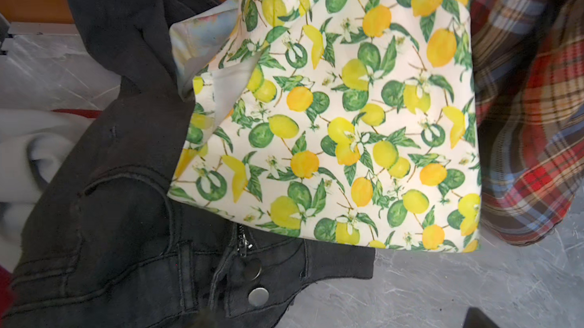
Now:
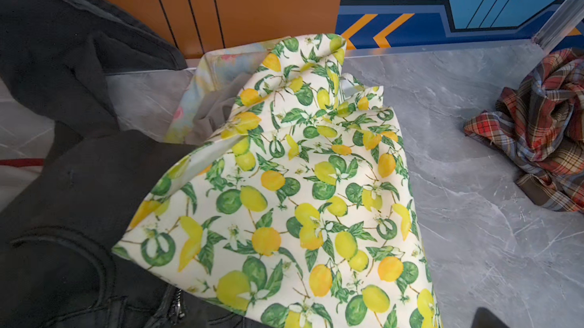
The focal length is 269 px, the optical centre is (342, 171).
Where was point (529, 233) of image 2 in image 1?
[581, 252]
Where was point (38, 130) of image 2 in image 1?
[108, 85]
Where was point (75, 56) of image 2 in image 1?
[145, 17]
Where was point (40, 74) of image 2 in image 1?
[112, 31]
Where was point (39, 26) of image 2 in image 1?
out of view
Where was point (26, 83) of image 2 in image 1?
[99, 39]
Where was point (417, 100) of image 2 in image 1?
hidden
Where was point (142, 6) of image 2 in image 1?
out of view
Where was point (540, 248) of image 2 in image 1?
out of view
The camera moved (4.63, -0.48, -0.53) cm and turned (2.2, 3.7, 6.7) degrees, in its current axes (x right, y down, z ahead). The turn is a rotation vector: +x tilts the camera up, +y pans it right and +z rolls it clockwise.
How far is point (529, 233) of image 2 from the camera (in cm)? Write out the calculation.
Same point in image 1: (581, 252)
Lens distortion: small
Without the rotation = (581, 252) rotated by (-2.2, -3.7, -6.7) degrees = (562, 232)
Disparity in x = 562 − 529 = 33 px
Pixels from centre = 562 − 342 = 220 px
Depth = (focal length × move right − pixels from centre × move ahead) / disparity = (269 × 4.63 − 220 × (-0.53)) / 33 = (1245.47 − (-116.6)) / 33 = 1362.07 / 33 = 41.3 cm
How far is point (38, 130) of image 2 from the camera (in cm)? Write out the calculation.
Same point in image 1: (108, 85)
Lens distortion: small
Without the rotation = (108, 85) rotated by (-2.2, -3.7, -6.7) degrees = (70, 121)
Disparity in x = 70 − 38 = 32 px
Pixels from centre = 70 − 342 = -272 px
Depth = (focal length × move right − pixels from centre × move ahead) / disparity = (269 × 4.63 − (-272) × (-0.53)) / 32 = (1245.47 − 144.16) / 32 = 1101.31 / 32 = 34.4 cm
